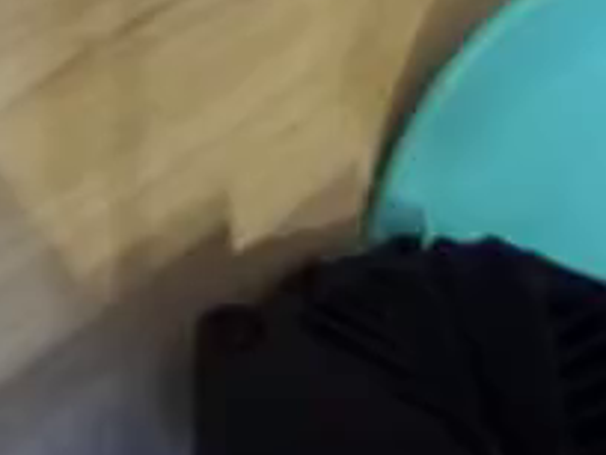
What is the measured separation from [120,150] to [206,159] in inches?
0.77

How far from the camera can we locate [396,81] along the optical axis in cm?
18.5

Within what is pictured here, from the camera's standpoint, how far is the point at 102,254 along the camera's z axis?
0.462 feet

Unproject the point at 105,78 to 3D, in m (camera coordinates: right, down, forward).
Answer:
(-0.024, -0.018, 0.131)

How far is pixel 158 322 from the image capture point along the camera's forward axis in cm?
15.6

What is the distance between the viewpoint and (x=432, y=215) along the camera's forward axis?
0.201 meters

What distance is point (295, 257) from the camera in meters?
0.188

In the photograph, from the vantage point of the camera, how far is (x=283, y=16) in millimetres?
162

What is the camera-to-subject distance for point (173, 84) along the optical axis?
0.144 m

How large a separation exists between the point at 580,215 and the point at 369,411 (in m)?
0.085

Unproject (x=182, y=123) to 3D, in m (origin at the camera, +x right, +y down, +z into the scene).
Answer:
(-0.017, -0.014, 0.147)

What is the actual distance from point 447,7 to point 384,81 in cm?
1.6

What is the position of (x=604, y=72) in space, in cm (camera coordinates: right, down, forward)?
(5.5, -2.9, 20.7)

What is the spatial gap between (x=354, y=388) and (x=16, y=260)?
0.051 meters

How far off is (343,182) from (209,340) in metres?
0.046

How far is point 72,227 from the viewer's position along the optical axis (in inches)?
5.27

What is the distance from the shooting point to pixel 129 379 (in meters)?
0.155
